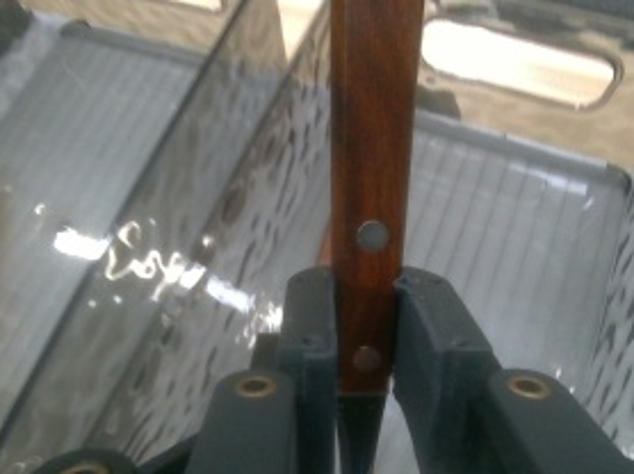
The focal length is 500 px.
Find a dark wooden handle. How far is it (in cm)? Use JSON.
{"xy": [377, 26], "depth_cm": 7.2}
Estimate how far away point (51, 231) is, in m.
0.252
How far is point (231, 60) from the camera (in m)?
0.202
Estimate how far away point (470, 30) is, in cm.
21.1
